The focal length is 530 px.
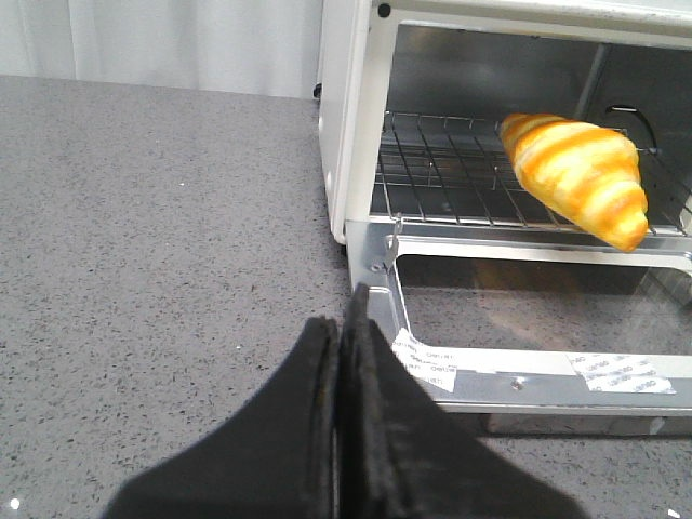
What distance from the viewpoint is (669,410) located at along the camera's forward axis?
277 mm

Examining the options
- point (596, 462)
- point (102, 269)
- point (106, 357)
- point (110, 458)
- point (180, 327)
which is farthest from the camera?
point (102, 269)

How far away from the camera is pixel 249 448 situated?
0.066 meters

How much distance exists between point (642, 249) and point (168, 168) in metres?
0.418

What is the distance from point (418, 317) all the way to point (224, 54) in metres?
0.482

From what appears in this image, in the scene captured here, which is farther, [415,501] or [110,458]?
[110,458]

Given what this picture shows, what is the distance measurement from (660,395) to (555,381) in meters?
0.055

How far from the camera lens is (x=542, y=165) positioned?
1.184 ft

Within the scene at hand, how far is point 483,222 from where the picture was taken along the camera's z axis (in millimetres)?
409

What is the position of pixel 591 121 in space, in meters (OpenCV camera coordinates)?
(0.256, -0.119, 0.558)

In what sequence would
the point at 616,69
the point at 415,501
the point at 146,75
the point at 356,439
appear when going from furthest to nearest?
the point at 146,75 > the point at 616,69 > the point at 356,439 > the point at 415,501

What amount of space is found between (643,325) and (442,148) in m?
0.258

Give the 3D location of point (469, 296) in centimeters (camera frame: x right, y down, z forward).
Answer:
(9.1, 4.6, 39.4)

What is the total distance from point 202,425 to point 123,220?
217mm

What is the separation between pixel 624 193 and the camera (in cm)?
33.3

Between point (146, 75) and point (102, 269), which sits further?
point (146, 75)

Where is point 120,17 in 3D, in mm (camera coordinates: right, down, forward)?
(-277, -266, 654)

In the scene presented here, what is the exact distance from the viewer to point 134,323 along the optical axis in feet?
1.102

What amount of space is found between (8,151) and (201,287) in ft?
0.930

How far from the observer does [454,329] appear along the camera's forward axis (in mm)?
362

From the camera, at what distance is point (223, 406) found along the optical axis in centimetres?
29.1

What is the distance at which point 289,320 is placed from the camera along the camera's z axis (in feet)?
1.158

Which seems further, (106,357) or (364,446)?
(106,357)
